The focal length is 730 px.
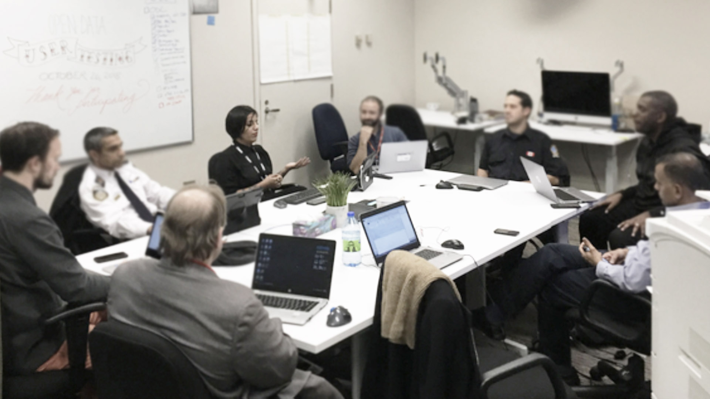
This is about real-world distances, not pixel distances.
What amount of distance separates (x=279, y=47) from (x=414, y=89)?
1.59 m

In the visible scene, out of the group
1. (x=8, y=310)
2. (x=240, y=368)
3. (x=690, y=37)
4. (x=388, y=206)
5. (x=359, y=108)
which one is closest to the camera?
(x=240, y=368)

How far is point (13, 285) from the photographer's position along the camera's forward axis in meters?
2.50

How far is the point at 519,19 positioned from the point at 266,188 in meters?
3.30

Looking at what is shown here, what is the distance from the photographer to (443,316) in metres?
2.19

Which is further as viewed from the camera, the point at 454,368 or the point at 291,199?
the point at 291,199

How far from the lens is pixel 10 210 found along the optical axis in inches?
93.4

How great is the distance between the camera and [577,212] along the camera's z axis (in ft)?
12.5

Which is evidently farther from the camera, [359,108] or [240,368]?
[359,108]

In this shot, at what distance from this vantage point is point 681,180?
2836 mm

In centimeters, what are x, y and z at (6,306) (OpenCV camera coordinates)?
(-119, 37, 250)

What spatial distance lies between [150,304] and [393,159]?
2.54 metres

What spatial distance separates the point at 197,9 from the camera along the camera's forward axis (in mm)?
2918

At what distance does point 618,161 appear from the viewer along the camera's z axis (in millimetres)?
5348

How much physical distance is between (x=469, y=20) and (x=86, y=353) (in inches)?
158

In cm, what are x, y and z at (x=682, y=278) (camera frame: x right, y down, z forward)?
(110, 27, 244)

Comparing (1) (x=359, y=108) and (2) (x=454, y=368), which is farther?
(1) (x=359, y=108)

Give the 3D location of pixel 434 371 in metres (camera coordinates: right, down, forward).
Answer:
(0.24, 0.52, 2.22)

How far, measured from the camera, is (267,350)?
2023mm

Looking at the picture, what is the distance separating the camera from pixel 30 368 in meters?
2.57

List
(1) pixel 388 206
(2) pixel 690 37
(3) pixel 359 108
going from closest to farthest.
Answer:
(1) pixel 388 206
(3) pixel 359 108
(2) pixel 690 37

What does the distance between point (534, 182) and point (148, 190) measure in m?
2.33

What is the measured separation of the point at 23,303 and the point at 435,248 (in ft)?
5.34
